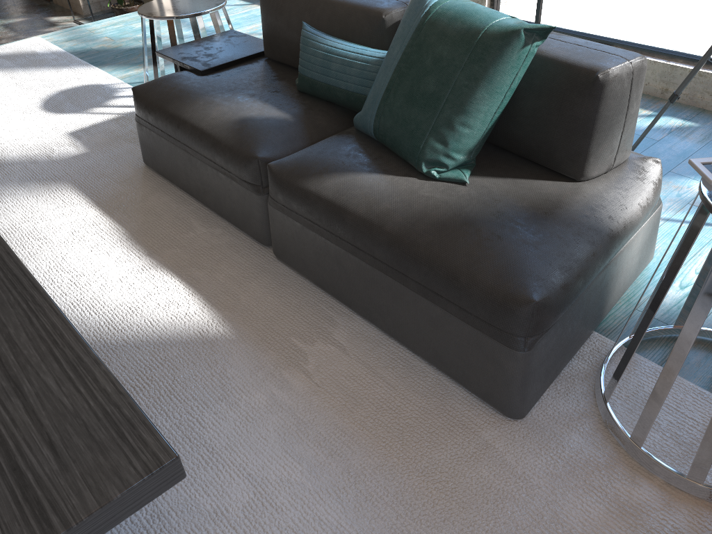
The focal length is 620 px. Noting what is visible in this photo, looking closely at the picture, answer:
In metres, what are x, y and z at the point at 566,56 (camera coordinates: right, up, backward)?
(0.56, 0.56, -1.64)

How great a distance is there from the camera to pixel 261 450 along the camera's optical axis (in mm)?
1489

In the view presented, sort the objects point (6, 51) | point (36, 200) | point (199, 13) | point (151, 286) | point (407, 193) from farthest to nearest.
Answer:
point (6, 51), point (199, 13), point (36, 200), point (151, 286), point (407, 193)

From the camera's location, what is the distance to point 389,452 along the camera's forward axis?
147cm

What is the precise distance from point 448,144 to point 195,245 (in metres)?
1.02

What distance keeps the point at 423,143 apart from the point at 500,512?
965 millimetres

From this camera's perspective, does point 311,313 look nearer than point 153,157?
Yes

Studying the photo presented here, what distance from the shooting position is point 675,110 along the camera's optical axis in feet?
9.56

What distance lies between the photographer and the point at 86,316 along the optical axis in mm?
1935

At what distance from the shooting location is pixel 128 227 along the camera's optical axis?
2364mm

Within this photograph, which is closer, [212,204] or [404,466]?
[404,466]

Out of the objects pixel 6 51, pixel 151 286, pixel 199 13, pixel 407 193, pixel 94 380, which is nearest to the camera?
pixel 94 380

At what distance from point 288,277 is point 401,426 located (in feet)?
2.35

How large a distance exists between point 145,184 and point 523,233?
1738 mm

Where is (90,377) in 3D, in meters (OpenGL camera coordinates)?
(-0.56, -0.23, -1.30)

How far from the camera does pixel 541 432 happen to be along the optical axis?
1495mm

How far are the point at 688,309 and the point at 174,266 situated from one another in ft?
5.23

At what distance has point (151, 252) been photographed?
221cm

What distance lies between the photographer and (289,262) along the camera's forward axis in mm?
2056

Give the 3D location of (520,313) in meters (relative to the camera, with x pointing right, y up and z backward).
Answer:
(0.37, -0.11, -1.38)

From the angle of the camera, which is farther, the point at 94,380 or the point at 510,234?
the point at 510,234

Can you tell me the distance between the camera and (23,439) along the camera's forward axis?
1.18 metres

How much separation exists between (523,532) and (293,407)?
2.05 feet
